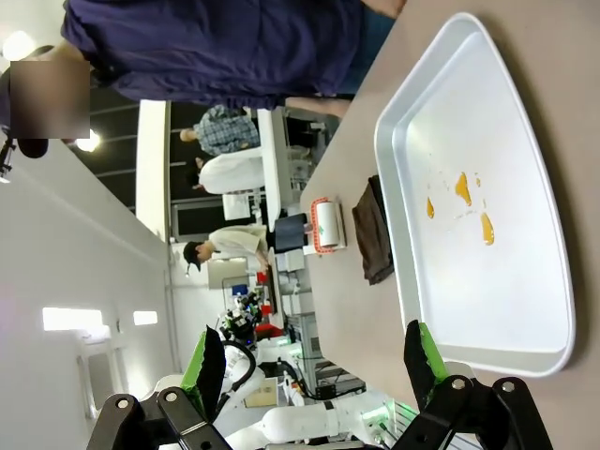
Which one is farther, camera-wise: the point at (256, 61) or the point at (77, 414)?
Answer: the point at (77, 414)
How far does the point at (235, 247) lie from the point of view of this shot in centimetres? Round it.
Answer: 273 cm
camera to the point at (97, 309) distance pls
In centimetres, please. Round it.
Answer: 285 cm
